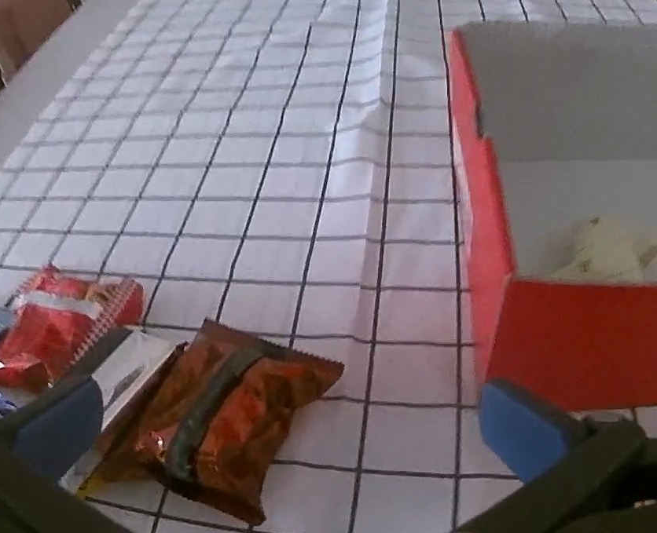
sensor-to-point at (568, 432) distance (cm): 8.9
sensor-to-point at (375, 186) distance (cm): 39.9
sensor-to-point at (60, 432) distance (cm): 9.9
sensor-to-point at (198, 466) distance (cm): 23.6
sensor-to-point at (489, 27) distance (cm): 33.2
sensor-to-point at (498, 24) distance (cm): 33.0
